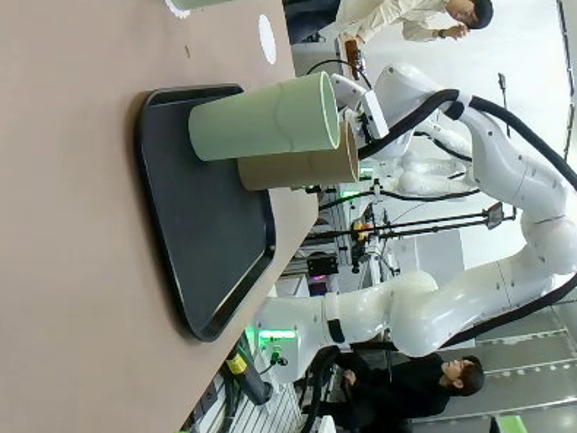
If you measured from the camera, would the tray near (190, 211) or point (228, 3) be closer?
the tray near (190, 211)
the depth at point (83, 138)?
15.9in
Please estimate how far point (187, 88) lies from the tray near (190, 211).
5.3in
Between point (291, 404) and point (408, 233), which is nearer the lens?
point (291, 404)
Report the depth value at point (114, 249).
16.8in
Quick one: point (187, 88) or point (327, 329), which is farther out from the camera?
point (327, 329)
